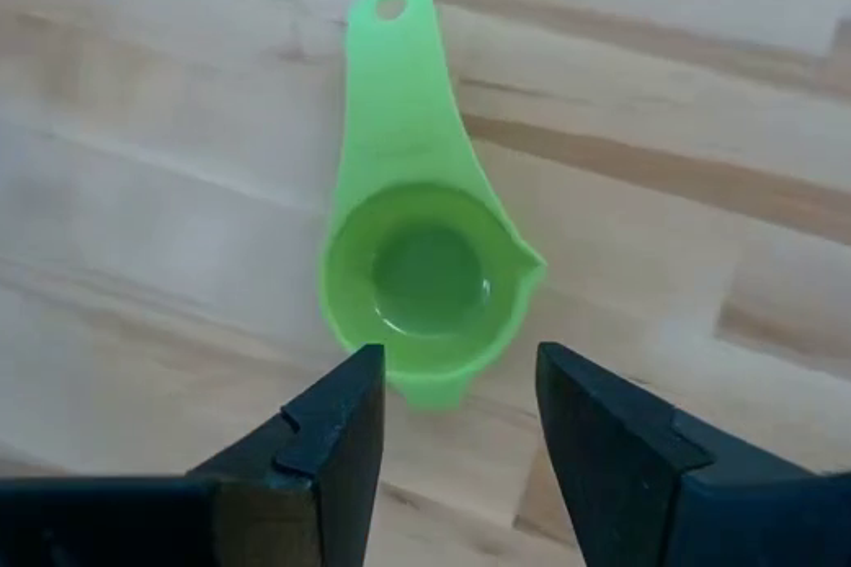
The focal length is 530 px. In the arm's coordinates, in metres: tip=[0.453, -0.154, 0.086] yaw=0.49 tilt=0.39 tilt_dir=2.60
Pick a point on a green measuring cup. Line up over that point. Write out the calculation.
Green measuring cup: pixel (432, 281)
Where the gripper would land: (490, 328)
Gap right in the picture: about -0.023 m
Gap up in the picture: about 0.014 m
Picture right, in the arm's axes = (cos(yaw), sin(yaw)) = (cos(0.49), sin(0.49)) = (0.882, 0.471)
Picture up, in the arm's axes = (-sin(yaw), cos(yaw)) = (-0.471, 0.882)
Move = gap right * picture right + gap up * picture up = -0.023 * (0.882, 0.471) + 0.014 * (-0.471, 0.882) = (-0.027, 0.002) m
Target = tip + move = (0.453, -0.154) + (-0.027, 0.002) = (0.426, -0.152) m
Distance to move = sqrt((-0.027)^2 + 0.002^2) = 0.027 m
Lined up before moving (within 0.02 m)? 0.027 >= 0.02, so no
